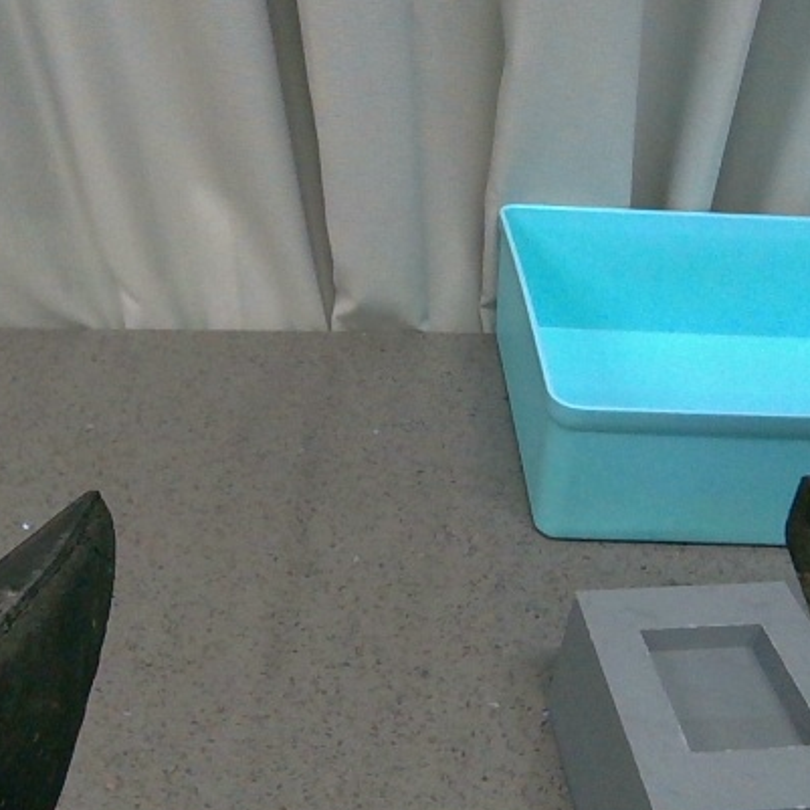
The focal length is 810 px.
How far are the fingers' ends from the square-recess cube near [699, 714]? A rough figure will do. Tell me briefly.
About 251 millimeters.
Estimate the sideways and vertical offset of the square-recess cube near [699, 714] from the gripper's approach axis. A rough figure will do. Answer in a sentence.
It's 114 millimeters to the right and 193 millimeters down.
